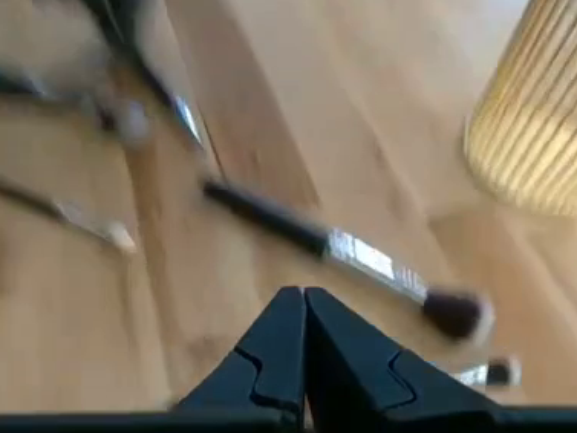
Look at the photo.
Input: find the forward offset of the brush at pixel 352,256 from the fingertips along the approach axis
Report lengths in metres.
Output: About 0.10m.
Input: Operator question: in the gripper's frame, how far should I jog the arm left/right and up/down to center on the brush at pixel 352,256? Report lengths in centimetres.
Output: Right: 3cm, down: 3cm.
